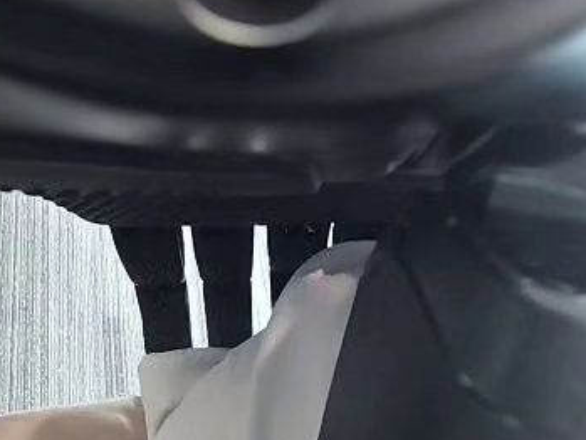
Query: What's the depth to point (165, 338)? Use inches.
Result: Around 5.0 inches.
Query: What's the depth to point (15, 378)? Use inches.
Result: Around 22.1 inches.
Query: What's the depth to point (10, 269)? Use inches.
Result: Around 24.5 inches.
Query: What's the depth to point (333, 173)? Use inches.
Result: Around 2.4 inches.
